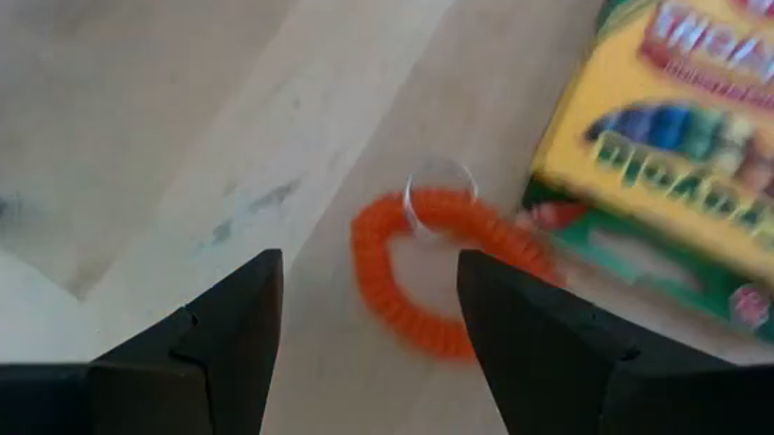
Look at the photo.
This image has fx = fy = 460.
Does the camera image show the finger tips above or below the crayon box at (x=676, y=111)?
Below.
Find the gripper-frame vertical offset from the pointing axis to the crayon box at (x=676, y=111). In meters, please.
Up 0.031 m.
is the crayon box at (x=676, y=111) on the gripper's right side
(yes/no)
yes
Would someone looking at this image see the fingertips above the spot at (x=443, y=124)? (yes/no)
No.
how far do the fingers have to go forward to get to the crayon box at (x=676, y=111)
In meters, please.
Approx. 0.033 m.
